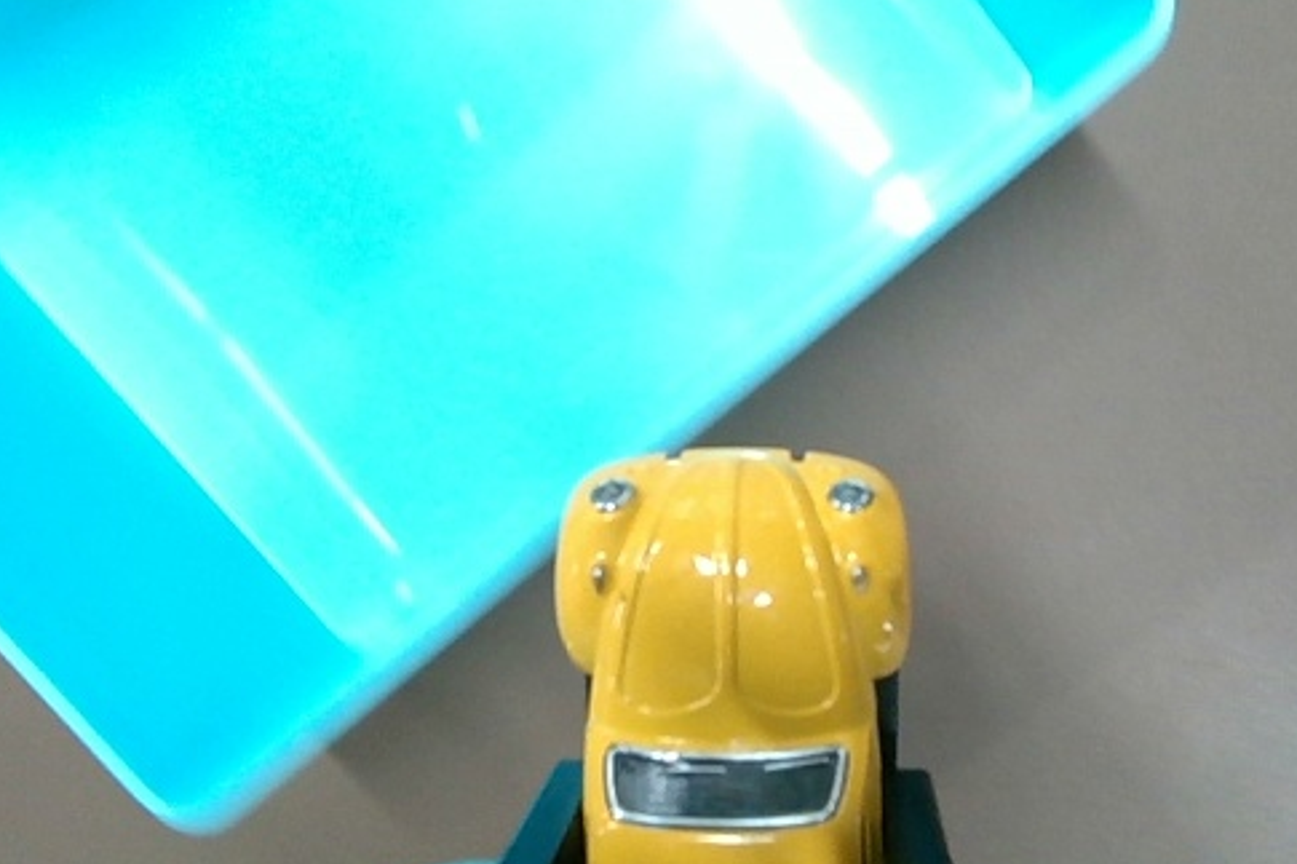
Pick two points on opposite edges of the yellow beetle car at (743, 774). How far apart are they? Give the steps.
Actual span ≈ 3.9 cm
Edges: (584, 774), (881, 774)
Span in the image = 881 - 584 = 297 px
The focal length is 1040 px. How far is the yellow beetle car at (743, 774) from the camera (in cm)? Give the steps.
Depth = focal length × actual span / span in the image = 1040 × 3.9 / 297 = 13.7 cm
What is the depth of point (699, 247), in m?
0.334
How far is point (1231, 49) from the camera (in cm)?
32.0
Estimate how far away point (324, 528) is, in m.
0.354
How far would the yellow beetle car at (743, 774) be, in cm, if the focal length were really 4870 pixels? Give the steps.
Depth = focal length × actual span / span in the image = 4870 × 3.9 / 297 = 63.9 cm
